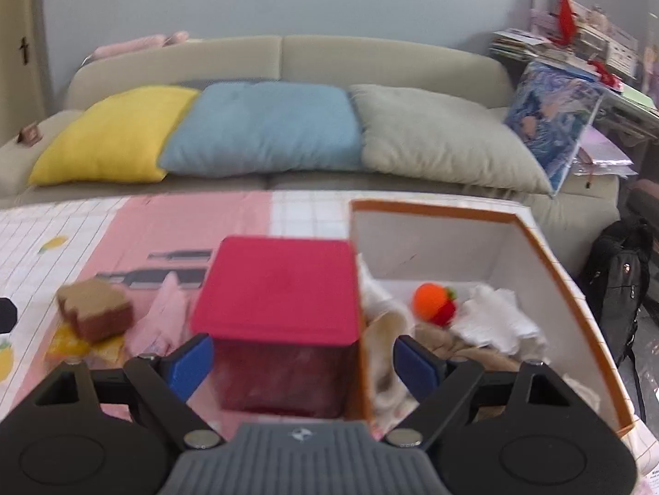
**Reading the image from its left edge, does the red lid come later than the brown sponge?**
Yes.

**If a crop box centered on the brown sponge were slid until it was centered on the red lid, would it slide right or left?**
Right.

